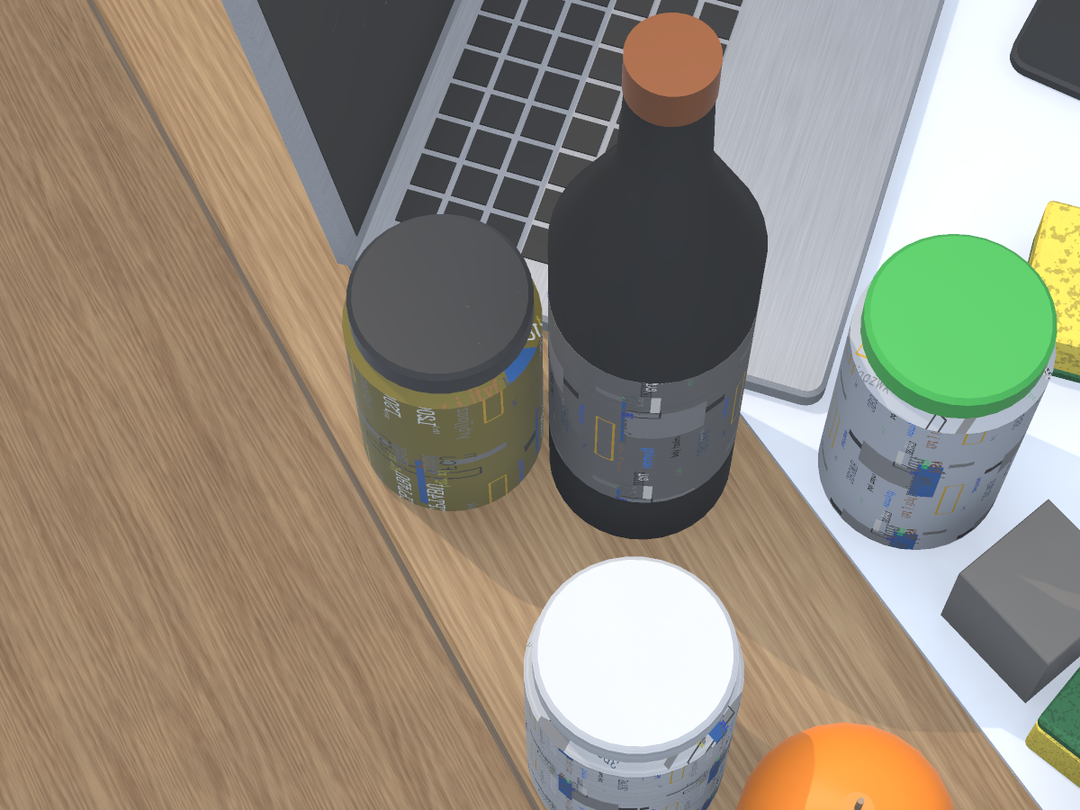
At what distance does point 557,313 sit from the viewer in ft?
2.680

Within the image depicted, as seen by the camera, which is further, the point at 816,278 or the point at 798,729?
the point at 816,278

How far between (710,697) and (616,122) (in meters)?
0.319

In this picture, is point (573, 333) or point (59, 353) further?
point (59, 353)

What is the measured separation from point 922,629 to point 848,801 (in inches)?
4.90

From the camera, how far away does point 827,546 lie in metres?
0.951

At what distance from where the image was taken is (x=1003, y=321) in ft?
2.732

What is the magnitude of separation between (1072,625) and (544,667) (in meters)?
0.218

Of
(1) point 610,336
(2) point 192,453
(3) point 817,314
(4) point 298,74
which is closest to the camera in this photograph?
(1) point 610,336

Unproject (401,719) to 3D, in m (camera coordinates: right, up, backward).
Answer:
(-0.096, -0.217, -1.602)

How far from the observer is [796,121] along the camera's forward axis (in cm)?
101.9

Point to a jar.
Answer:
(631, 689)

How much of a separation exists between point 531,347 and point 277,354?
87.2cm

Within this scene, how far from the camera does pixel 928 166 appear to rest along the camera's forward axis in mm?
1023

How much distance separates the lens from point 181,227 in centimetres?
176.6

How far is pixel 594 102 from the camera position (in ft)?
3.356

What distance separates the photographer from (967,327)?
0.832 metres

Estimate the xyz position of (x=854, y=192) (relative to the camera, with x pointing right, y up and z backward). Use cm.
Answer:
(13.6, 9.2, -100.4)
